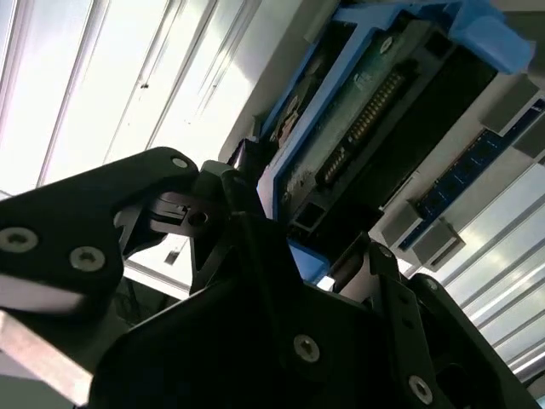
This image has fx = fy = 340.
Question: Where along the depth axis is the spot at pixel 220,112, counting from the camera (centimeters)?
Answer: 24.2 centimeters.

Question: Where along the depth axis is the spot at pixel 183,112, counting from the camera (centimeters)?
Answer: 24.2 centimeters.

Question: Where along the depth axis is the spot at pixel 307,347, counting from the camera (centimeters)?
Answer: 6.8 centimeters.

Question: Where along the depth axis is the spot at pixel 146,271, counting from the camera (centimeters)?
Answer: 31.8 centimeters.

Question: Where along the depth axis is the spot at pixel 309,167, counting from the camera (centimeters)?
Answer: 11.1 centimeters.

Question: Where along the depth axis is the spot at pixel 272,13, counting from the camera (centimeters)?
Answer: 20.9 centimeters.

